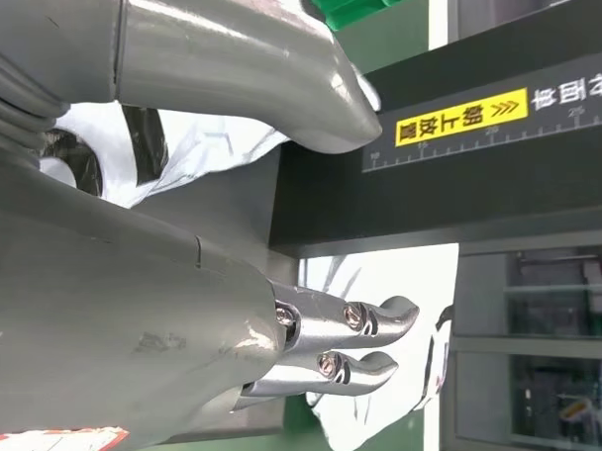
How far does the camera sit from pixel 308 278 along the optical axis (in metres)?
0.42

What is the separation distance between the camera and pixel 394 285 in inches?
17.99

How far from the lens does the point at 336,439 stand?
407mm

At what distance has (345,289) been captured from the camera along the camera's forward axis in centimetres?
40.5

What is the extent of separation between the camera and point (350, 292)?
1.321 feet
